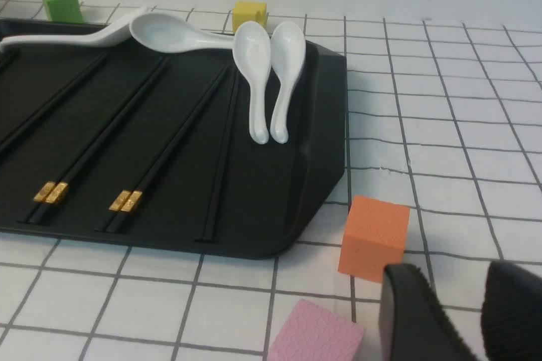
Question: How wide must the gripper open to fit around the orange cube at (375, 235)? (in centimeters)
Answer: about 3.6 centimeters

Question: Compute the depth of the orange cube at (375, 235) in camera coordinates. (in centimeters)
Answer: about 27.2 centimeters

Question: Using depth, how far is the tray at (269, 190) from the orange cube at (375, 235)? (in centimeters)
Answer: about 10.3 centimeters

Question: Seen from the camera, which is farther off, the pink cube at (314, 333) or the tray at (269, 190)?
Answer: the tray

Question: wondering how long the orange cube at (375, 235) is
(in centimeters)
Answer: about 5.1 centimeters

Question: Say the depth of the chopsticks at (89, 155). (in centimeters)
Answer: about 38.0 centimeters

